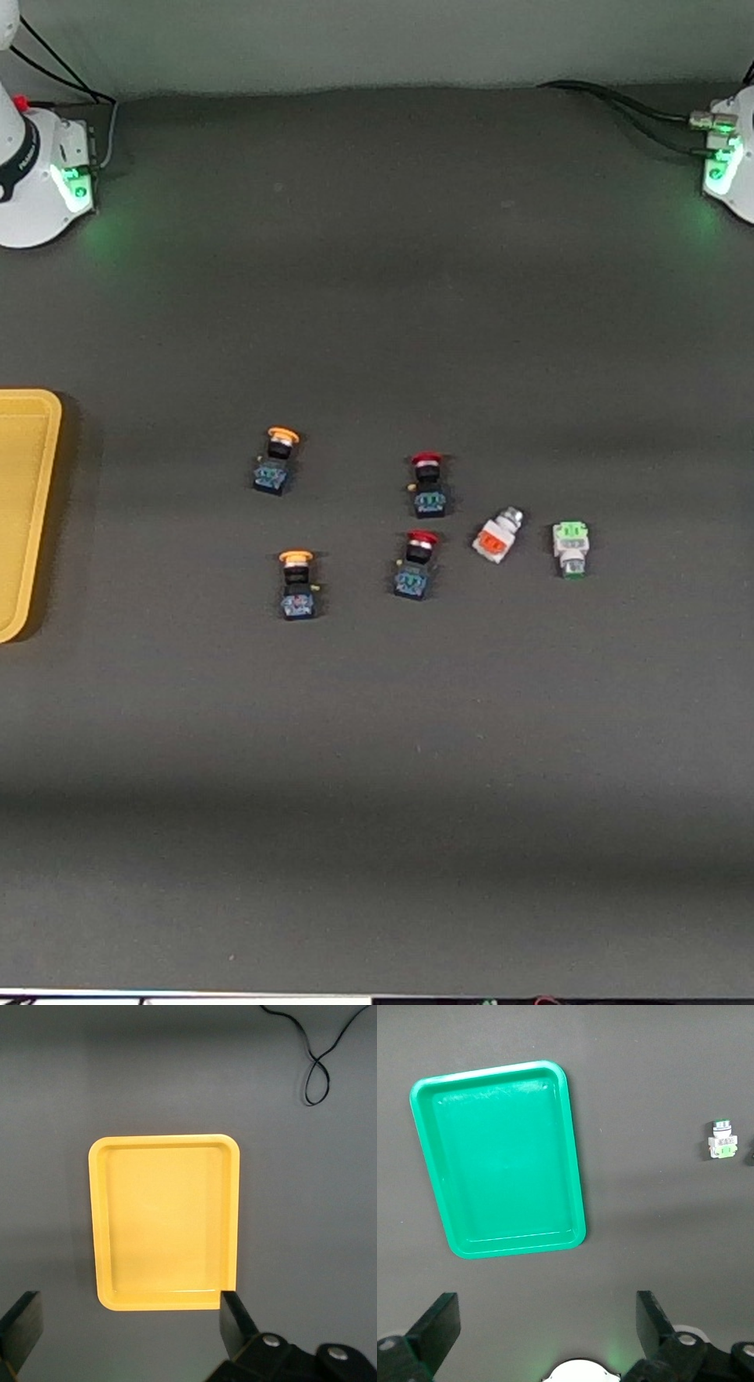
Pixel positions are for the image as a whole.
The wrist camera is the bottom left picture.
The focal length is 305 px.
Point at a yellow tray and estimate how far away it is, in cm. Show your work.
Pixel: (163, 1221)
Opposite edges: (164, 1135), (166, 1310)
Size in the image = √((166 − 164)² + (1310 − 1135)²) = 175 px
True size ≈ 33.4 cm
Distance from the camera = focal length × true size / size in the image = 305 × 33.4 / 175 = 58.2 cm
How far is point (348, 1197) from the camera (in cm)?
56.3
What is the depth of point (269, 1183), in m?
0.562
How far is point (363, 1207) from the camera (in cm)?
56.5
